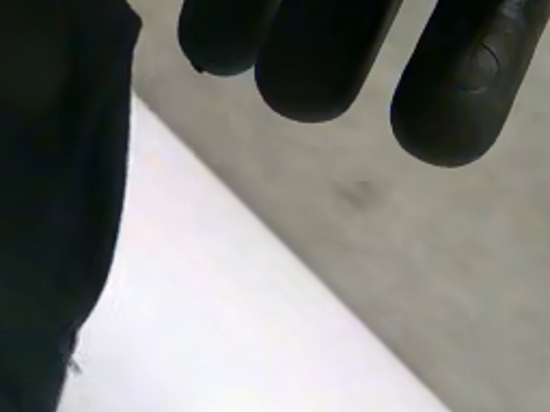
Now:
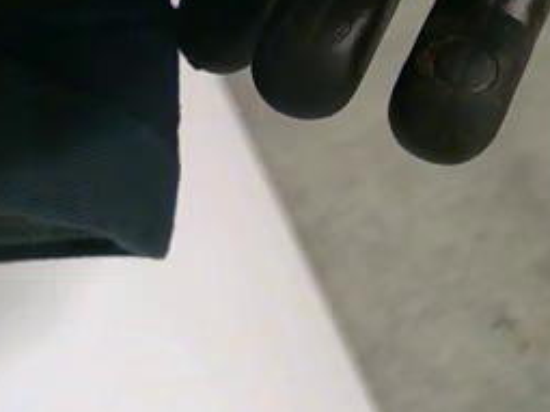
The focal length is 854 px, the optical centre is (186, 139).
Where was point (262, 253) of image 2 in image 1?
[365, 373]
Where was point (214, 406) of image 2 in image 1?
out of view
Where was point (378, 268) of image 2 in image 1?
[474, 350]
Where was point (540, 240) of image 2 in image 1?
out of view
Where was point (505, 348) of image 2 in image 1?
out of view
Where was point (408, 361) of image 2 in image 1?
out of view
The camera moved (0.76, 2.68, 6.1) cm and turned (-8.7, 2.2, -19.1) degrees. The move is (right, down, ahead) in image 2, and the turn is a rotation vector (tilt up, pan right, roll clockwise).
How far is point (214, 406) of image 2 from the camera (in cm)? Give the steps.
In image 1: out of view, so can't triangulate
Estimated depth ≈ 47.7 cm
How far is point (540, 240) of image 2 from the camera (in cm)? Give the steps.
In image 1: out of view, so can't triangulate
Estimated depth ≈ 54.4 cm
